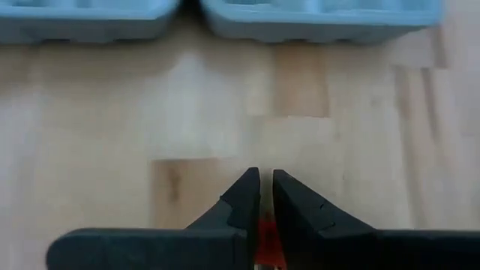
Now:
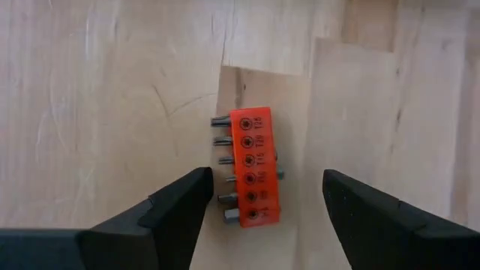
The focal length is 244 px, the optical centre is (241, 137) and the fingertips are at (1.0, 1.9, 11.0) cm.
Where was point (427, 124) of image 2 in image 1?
[375, 180]
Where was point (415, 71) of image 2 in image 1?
[353, 131]
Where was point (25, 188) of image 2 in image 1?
out of view
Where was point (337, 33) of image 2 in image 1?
[269, 108]
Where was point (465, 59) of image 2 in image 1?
[398, 111]
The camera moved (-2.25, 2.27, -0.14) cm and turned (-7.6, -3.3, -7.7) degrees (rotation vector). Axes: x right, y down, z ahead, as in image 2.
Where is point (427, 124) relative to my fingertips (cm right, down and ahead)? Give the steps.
In image 1: (375, 180)
Lens distortion: small
Corrected for the turn = (375, 180) rotated by (7.6, 3.3, 7.7) degrees = (386, 167)
Disparity in y = 167 - 124 = 43 px
Pixels from centre = 167 - 137 = 30 px
Depth = (focal length * move down - pixels from centre * move ahead) / disparity = (244 * 2.27 - 30 * (-0.14)) / 43 = (553.88 - (-4.2)) / 43 = 558.08 / 43 = 13.0 cm
Right of the camera: about 10.1 cm
Down from the camera: about -0.7 cm
Offset = (right, down, depth) - fingertips = (10.1, -0.7, 13.0) - (1.0, 1.9, 11.0) = (9.1, -2.6, 2.0) cm
Between the fingers? no
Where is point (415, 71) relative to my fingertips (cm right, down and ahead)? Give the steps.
In image 1: (353, 131)
Lens distortion: small
Corrected for the turn = (353, 131) rotated by (7.6, 3.3, 7.7) degrees = (373, 114)
Disparity in y = 114 - 71 = 43 px
Pixels from centre = 114 - 137 = -23 px
Depth = (focal length * move down - pixels from centre * move ahead) / disparity = (244 * 2.27 - (-23) * (-0.14)) / 43 = (553.88 - 3.22) / 43 = 550.66 / 43 = 12.8 cm
Right of the camera: about 9.3 cm
Down from the camera: about -3.5 cm
Offset = (right, down, depth) - fingertips = (9.3, -3.5, 12.8) - (1.0, 1.9, 11.0) = (8.3, -5.4, 1.8) cm
Between the fingers? no
